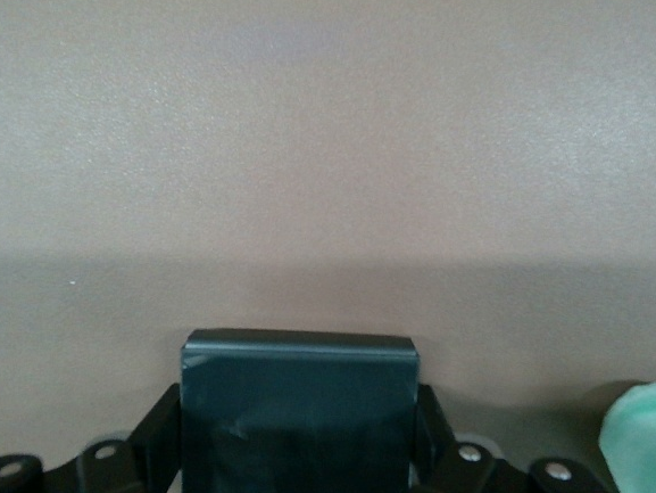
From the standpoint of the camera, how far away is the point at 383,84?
14.3 centimetres

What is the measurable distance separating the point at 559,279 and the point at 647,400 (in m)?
0.05

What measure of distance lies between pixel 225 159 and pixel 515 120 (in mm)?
97

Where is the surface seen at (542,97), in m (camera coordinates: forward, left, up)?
(0.142, -0.071, 0.049)

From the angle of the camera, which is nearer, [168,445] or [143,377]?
[168,445]

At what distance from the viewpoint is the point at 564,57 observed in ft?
0.46

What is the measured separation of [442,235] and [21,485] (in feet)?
0.43

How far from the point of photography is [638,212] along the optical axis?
144mm

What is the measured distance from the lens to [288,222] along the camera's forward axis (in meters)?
0.15

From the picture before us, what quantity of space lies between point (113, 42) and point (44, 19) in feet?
0.08

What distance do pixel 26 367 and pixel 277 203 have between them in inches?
4.14

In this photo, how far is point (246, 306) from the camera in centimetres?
15.0

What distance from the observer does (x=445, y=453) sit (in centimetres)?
11.1

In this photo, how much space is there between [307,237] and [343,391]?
5.0 cm

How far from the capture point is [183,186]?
0.15 m

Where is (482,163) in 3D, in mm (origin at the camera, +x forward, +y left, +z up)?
(144, -51, 27)

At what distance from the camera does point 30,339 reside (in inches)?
6.02

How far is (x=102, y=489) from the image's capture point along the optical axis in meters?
0.10

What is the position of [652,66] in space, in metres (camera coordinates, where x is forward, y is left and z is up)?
(0.140, -0.106, 0.059)
